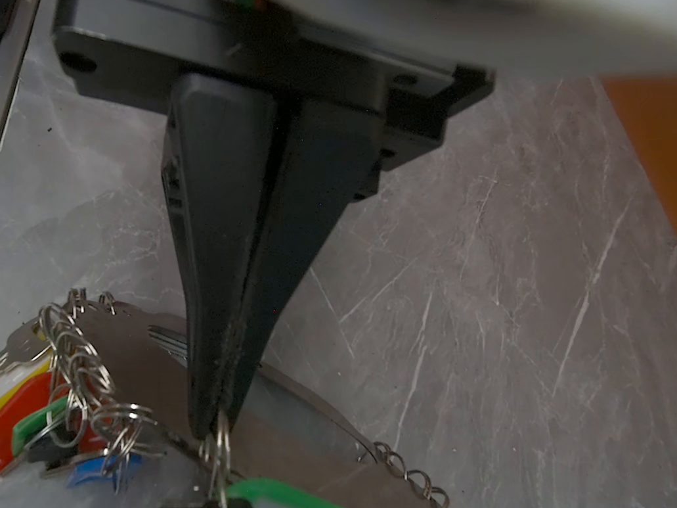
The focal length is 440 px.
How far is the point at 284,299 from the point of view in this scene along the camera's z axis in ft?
0.344

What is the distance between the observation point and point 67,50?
79 millimetres

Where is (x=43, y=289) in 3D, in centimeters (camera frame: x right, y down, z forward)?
(-13.4, 1.5, 17.6)

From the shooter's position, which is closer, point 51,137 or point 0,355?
point 0,355

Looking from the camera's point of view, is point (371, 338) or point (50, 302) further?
point (371, 338)

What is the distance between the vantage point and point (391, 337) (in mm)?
293

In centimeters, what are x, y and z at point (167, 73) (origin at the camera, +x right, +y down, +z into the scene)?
(-3.5, -3.5, 8.7)

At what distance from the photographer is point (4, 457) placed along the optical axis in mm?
136

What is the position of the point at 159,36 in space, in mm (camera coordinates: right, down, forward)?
(-34, -39, 81)

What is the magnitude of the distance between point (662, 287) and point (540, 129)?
19.5 centimetres

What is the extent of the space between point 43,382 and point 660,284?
59.2 centimetres

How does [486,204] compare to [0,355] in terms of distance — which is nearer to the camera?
[0,355]

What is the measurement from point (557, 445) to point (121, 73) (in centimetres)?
35.4

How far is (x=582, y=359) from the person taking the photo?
0.407 metres

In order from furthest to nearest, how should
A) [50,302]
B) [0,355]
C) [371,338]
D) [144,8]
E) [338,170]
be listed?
[371,338] → [50,302] → [0,355] → [338,170] → [144,8]

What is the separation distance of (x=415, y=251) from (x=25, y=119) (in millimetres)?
265

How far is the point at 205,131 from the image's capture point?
8.7 cm

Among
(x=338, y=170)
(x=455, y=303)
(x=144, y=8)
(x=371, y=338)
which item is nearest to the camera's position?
(x=144, y=8)

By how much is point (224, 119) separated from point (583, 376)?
387 mm

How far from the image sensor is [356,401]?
0.256 metres

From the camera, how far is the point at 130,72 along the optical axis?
86 mm

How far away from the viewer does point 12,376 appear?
0.140m

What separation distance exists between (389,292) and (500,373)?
3.85 inches
